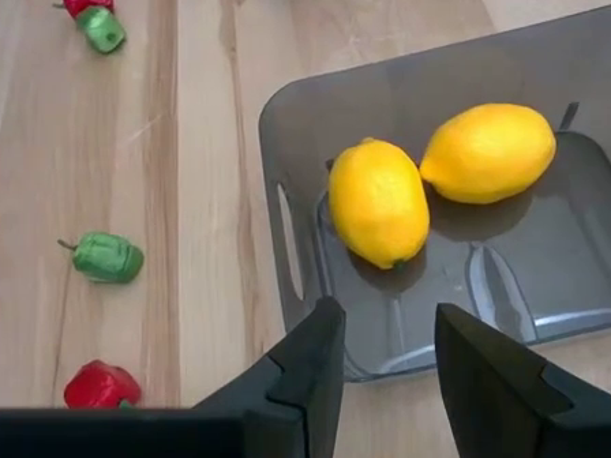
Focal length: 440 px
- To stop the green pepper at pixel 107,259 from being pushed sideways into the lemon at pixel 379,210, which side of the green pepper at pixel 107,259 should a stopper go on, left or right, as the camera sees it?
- right
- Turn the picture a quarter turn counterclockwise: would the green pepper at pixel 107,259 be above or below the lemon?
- below
